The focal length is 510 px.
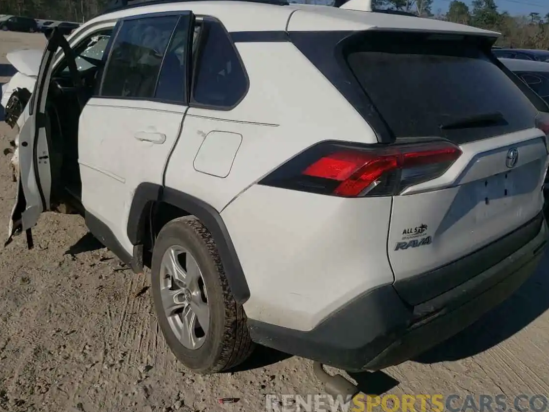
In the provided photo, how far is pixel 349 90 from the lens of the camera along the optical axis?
209 centimetres

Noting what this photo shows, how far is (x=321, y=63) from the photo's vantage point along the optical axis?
2.17 meters

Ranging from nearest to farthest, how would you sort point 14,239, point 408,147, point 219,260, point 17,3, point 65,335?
point 408,147
point 219,260
point 65,335
point 14,239
point 17,3

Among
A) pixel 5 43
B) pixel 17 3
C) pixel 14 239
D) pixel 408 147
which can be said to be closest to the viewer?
pixel 408 147

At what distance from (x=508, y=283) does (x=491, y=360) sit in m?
0.66

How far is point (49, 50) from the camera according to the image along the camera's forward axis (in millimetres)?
3487

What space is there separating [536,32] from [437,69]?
3612 cm

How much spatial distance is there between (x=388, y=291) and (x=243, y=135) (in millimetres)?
930

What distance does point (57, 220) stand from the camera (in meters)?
4.83

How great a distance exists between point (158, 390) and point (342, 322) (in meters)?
1.18

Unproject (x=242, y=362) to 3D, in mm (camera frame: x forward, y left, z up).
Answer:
(2730, 172, -827)

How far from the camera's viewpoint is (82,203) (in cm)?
388

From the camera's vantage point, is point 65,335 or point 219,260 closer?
point 219,260

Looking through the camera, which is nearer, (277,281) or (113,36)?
(277,281)

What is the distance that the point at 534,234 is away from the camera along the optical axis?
2908 mm

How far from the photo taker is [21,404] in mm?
2538

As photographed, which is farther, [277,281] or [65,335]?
[65,335]

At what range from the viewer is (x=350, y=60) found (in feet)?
7.17

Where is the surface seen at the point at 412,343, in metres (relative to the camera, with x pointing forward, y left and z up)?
(2.16, -0.58, -0.57)

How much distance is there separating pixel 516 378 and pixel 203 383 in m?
1.74

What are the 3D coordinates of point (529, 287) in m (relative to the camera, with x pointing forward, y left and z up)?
(3.93, -1.95, -0.62)

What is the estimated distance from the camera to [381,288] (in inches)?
80.6

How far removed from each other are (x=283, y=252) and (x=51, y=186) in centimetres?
251
